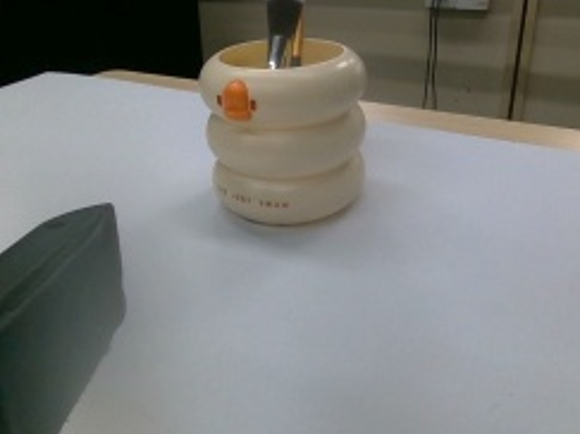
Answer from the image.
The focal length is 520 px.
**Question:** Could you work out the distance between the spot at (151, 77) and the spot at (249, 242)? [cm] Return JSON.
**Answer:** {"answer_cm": 49.1}

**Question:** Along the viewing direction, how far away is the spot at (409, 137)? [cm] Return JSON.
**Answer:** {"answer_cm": 43.9}

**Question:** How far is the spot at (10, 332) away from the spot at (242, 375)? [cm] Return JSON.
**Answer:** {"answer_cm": 17.6}

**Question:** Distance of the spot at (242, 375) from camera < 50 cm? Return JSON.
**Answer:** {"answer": true}

